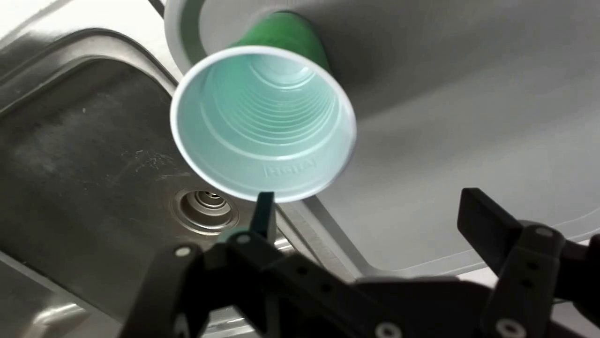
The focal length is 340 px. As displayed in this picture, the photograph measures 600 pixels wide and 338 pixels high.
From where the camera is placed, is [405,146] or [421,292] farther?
[405,146]

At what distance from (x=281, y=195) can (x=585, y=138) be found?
11.37 inches

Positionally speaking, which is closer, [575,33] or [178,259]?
[178,259]

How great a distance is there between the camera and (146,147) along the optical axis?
493 mm

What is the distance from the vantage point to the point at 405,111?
295 mm

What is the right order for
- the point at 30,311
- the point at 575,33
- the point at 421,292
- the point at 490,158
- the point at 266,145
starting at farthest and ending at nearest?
the point at 30,311 → the point at 490,158 → the point at 575,33 → the point at 266,145 → the point at 421,292

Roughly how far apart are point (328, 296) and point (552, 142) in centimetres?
32.1

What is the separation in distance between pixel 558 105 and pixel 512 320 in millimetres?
286

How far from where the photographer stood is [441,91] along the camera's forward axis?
0.282 meters

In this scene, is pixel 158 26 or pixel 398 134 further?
pixel 398 134

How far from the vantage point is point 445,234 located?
39.3 centimetres

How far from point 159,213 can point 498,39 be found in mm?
540

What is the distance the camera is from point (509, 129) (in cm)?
30.3

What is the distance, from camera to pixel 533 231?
11.3cm

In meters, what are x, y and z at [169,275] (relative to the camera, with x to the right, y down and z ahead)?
(-0.037, 0.031, 0.096)

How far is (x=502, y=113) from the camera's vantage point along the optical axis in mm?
293

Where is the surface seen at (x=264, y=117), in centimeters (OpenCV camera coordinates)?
(-2.8, -3.4, 24.5)

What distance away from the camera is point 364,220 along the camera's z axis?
382 mm

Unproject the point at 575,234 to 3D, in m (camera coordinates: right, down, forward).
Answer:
(0.294, 0.075, 0.369)

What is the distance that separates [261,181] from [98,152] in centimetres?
40.1

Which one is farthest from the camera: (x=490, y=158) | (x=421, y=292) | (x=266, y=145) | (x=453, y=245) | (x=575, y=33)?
(x=453, y=245)

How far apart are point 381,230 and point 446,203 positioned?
3.02 inches

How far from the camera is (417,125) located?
0.995ft
